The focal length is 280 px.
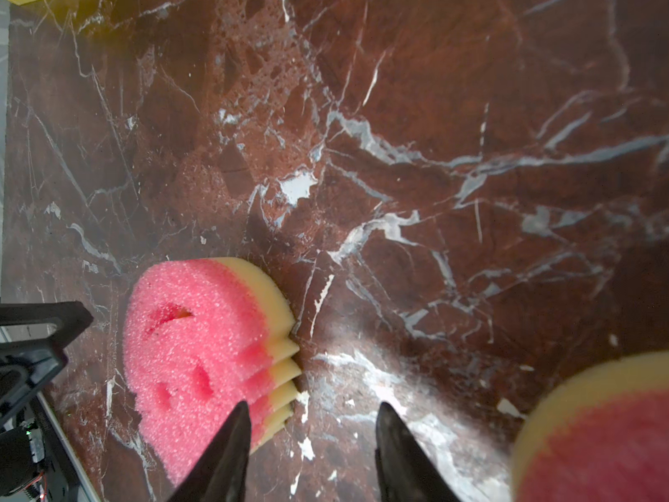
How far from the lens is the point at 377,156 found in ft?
0.399

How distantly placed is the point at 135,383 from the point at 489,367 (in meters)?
0.176

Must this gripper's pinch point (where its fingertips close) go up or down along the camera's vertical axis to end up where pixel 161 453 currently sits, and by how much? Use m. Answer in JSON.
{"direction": "down", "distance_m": 0.049}

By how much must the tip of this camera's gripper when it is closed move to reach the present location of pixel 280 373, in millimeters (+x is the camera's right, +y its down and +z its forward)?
(-16, 3, 37)

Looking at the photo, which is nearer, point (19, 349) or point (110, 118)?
point (19, 349)

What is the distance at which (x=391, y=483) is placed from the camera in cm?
8.0

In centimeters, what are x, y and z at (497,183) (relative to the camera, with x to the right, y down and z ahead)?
(5.5, -2.2, 10.3)

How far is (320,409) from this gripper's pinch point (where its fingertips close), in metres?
0.050

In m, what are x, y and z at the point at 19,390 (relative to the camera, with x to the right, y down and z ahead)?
(-0.145, 0.060, 0.116)

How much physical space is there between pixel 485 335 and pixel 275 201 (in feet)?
0.356

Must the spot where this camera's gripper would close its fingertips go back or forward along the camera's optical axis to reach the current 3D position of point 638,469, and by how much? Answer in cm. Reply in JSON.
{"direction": "back", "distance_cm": 3.2}

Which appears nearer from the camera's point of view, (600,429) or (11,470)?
(600,429)

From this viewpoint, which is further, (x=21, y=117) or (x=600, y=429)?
(x=21, y=117)

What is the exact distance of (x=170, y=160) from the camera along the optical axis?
0.622 ft

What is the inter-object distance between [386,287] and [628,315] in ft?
0.232

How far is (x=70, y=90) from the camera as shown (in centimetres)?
26.5

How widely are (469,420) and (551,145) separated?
92 millimetres

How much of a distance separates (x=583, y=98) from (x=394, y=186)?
6.0 cm

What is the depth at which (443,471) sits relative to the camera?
0.113 m

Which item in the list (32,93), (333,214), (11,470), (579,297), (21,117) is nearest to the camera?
(579,297)

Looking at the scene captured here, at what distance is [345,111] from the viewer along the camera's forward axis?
12.8 cm

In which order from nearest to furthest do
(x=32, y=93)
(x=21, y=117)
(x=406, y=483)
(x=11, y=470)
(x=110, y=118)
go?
(x=406, y=483) → (x=110, y=118) → (x=11, y=470) → (x=32, y=93) → (x=21, y=117)

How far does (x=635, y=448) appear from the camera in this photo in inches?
2.48

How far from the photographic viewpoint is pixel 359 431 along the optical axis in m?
0.129

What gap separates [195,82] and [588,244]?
21.1cm

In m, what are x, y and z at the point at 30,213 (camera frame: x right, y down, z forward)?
(-0.400, -0.047, 0.336)

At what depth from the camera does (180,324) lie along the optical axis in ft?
0.424
